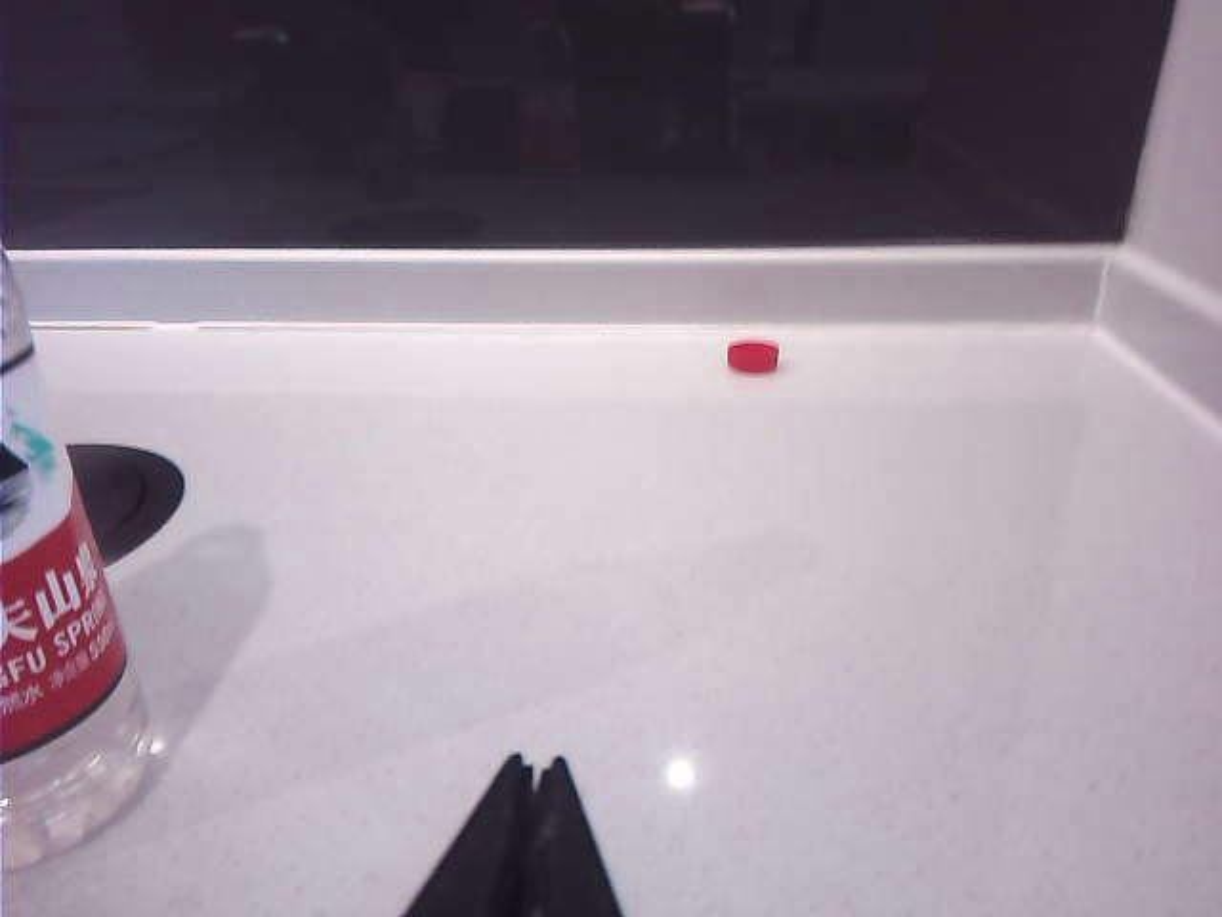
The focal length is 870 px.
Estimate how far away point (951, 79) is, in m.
0.596
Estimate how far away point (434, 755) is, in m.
0.263
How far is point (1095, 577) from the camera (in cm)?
34.8
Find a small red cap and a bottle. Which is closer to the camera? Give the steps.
Small red cap: pixel (749, 354), depth ≈ 56.6 cm
Bottle: pixel (73, 721), depth ≈ 22.0 cm
Comparison: 22.0 < 56.6
Closer: bottle
